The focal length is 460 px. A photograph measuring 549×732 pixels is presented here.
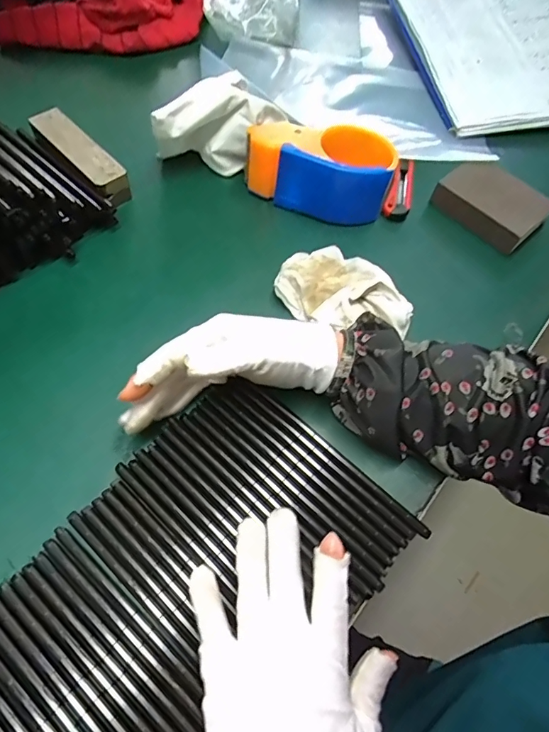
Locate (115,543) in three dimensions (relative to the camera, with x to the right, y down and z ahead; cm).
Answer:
(-10.1, 11.3, 29.2)

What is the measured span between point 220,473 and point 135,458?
0.199ft

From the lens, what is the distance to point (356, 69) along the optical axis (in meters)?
0.590

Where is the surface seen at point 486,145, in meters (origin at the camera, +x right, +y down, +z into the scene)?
(0.241, -0.250, 0.519)

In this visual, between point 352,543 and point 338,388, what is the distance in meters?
0.103

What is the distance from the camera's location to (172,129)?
0.426 m

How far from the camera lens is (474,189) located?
448 mm

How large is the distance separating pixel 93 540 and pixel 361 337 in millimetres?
220

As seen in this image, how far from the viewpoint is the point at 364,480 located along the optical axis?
1.057ft

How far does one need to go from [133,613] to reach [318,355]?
19.5cm

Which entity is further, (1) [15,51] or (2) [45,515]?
(2) [45,515]

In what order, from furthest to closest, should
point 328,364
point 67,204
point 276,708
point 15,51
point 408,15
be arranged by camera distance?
point 408,15 > point 15,51 > point 67,204 > point 328,364 > point 276,708

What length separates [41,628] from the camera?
268 millimetres

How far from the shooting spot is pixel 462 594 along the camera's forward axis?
101.3cm

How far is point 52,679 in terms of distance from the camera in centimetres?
25.7

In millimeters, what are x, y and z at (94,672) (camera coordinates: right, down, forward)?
(-102, 173, 260)

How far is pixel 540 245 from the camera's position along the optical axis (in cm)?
47.6

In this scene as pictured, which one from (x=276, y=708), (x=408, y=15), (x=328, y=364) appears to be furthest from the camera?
(x=408, y=15)

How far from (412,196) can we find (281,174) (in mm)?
142

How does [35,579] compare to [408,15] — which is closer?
[35,579]

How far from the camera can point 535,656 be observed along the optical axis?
0.736ft

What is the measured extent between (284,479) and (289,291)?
6.17 inches

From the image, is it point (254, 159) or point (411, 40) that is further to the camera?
point (411, 40)
